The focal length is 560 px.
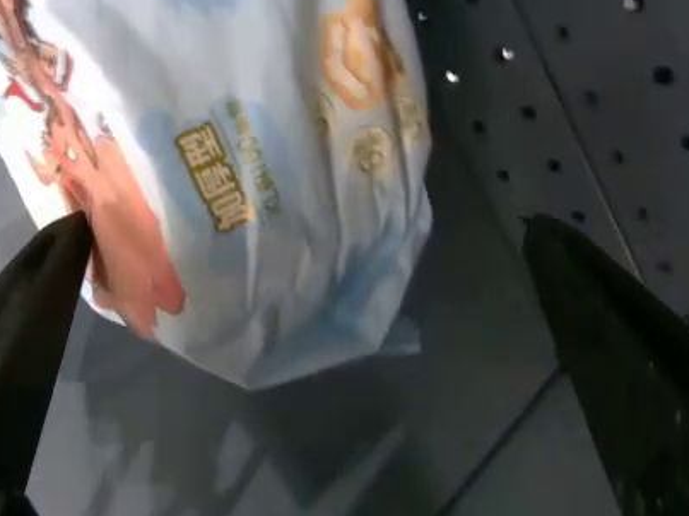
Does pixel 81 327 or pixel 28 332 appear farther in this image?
pixel 81 327

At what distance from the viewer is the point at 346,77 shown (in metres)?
0.116

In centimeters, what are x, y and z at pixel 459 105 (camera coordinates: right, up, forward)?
(4.8, 6.5, 24.9)

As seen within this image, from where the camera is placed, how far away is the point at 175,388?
18.9cm

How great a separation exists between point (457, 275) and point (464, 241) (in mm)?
16

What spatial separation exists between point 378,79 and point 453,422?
0.189 meters

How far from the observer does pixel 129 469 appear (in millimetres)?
179

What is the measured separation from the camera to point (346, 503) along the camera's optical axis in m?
0.230

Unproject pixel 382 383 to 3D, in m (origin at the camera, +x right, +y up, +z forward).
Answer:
(0.015, -0.053, 0.242)

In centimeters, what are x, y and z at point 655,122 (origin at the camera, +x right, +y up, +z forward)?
(10.3, 4.6, 20.5)

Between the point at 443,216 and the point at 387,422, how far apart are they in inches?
3.66

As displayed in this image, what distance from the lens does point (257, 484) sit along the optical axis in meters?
0.207

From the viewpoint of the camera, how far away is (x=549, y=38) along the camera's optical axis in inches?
8.30

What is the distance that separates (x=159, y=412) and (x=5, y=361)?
0.371ft

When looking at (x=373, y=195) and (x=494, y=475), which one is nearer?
(x=373, y=195)

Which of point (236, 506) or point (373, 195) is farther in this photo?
point (236, 506)

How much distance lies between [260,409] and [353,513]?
0.208ft

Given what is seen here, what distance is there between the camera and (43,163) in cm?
11.4

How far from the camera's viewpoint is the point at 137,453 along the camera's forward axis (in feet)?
0.592

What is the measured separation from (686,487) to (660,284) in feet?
0.581

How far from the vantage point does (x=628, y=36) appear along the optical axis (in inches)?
7.66

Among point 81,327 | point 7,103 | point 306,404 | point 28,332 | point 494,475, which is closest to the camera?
point 28,332

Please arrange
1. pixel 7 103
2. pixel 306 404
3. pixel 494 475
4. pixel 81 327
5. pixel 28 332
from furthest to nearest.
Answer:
pixel 494 475 > pixel 306 404 > pixel 81 327 > pixel 7 103 > pixel 28 332
